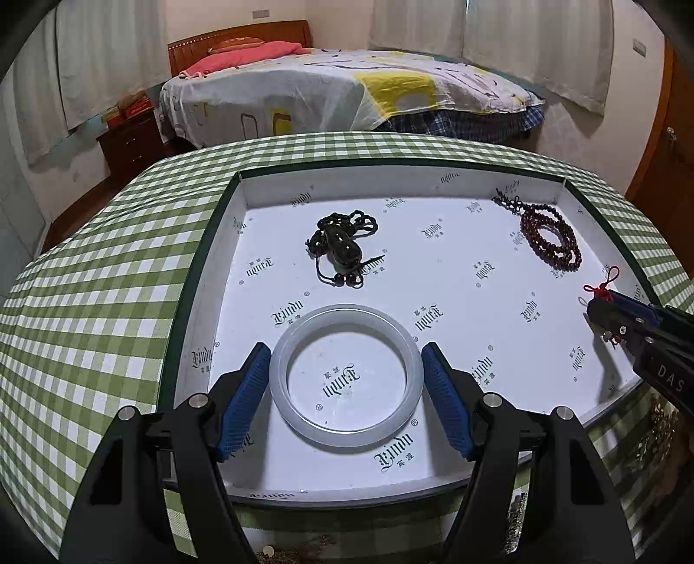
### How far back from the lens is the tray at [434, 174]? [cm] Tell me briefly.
About 20.5 centimetres from the camera.

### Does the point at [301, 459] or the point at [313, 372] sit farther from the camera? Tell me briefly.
The farther one is the point at [313, 372].

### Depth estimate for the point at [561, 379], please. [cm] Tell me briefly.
That's 11.1 centimetres.

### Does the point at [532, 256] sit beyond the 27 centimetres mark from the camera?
No

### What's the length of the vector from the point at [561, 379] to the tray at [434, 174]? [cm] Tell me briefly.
approx 18.3 centimetres

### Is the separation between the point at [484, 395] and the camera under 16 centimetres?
Yes

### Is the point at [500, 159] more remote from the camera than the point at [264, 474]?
Yes

